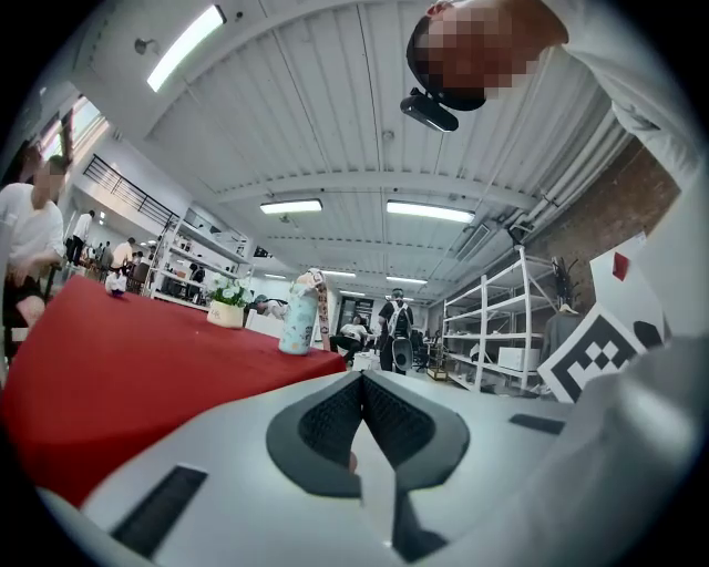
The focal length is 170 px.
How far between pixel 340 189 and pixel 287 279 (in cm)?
389.2

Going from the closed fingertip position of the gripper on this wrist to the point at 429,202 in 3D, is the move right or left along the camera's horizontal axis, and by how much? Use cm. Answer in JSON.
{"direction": "right", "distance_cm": 109.7}

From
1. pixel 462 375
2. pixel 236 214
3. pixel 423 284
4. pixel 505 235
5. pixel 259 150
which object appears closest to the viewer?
pixel 259 150

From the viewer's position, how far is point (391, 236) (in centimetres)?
349.7

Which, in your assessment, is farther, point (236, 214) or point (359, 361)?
point (236, 214)

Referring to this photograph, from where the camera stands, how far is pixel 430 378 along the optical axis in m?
3.295

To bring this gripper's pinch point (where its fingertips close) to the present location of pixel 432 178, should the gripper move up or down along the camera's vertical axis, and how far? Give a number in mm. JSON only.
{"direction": "up", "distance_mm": 1440}

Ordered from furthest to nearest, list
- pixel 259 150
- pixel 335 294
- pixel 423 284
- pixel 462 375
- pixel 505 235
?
pixel 335 294 → pixel 423 284 → pixel 462 375 → pixel 505 235 → pixel 259 150

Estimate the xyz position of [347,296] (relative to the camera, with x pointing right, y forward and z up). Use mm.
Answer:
(-373, 5668, -320)

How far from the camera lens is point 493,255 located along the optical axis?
270.0 centimetres

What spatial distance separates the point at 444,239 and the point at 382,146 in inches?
89.84

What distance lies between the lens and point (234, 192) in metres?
2.481

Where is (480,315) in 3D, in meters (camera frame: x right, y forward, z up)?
(2.163, 2.557, -0.500)

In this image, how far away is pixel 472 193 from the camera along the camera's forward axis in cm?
170.1

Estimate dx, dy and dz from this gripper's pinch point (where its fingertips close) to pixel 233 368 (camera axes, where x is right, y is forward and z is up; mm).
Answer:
(-176, 70, -56)

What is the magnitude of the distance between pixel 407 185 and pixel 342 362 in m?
2.160

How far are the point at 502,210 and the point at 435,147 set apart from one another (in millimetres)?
1517

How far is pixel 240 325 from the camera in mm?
514

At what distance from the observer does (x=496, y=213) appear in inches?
81.63

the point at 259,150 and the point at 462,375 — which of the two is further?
the point at 462,375

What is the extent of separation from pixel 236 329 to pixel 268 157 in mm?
2591

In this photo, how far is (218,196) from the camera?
2.586 meters

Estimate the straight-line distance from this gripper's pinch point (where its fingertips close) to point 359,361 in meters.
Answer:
2.822

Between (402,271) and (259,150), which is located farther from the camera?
(402,271)

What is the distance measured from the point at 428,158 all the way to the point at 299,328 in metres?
2.302

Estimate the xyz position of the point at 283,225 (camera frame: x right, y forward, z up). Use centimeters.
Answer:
(-181.7, 369.8, 149.3)

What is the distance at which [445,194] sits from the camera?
6.843 ft
